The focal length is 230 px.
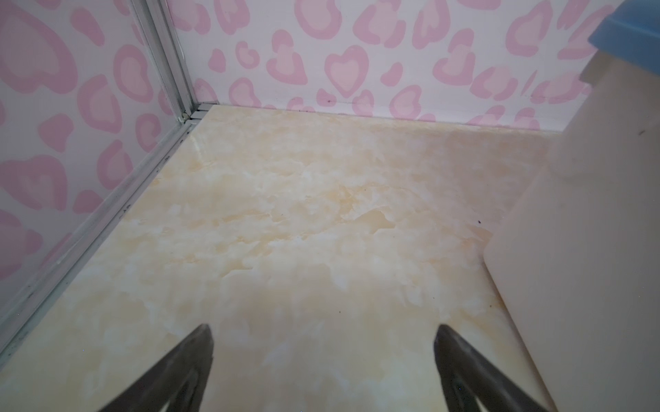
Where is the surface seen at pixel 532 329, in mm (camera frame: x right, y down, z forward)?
(155, 85, 169)

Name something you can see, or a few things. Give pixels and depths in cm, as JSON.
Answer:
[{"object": "blue-lidded box", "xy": [589, 250], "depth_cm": 13.5}]

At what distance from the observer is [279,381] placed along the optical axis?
0.156 metres

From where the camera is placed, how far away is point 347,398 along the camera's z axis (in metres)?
0.152

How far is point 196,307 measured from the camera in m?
0.184

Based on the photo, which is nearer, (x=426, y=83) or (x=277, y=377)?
(x=277, y=377)

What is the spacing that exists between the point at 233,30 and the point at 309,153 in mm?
229

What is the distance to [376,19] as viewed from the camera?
1.122 feet

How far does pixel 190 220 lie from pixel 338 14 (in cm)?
33.7

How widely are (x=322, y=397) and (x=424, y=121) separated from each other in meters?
0.439

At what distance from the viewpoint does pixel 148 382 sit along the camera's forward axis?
6.5 centimetres

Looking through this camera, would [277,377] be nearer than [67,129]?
Yes

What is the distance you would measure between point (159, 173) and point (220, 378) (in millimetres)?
234

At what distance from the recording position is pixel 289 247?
8.83 inches

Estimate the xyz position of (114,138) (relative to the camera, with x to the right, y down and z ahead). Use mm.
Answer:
(-283, -86, 316)

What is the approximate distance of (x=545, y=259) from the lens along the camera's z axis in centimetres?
16.1

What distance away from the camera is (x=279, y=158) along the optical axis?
31.5 centimetres

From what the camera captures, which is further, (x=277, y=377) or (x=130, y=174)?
(x=130, y=174)
